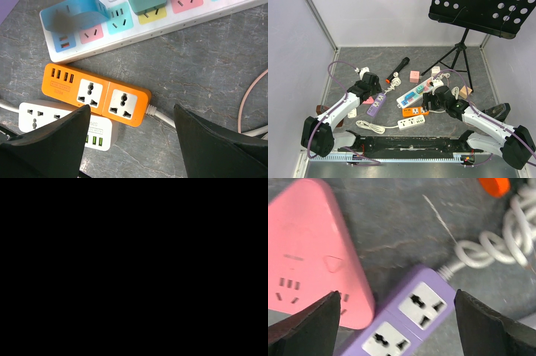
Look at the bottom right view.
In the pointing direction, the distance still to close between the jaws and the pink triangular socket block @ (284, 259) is 5cm.
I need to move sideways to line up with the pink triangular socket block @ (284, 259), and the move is 9cm left.
